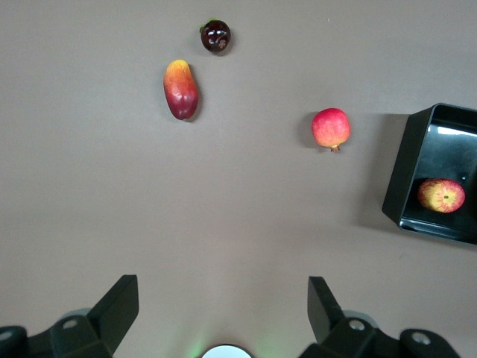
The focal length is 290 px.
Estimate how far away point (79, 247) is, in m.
0.71
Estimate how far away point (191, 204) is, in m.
0.67
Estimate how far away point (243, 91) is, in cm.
62.8
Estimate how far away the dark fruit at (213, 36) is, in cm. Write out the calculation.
True size ≈ 6.0 cm
Edges: (204, 46), (226, 24)
Size in the image = sqrt((226 - 204)^2 + (46 - 24)^2) = 31 px
Depth = focal length * true size / size in the image = 290 * 6.0 / 31 = 56.1 cm
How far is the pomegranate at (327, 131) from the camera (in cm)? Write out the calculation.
True size ≈ 7.8 cm
Edges: (318, 144), (343, 111)
Size in the image = sqrt((343 - 318)^2 + (144 - 111)^2) = 41 px
Depth = focal length * true size / size in the image = 290 * 7.8 / 41 = 55.2 cm
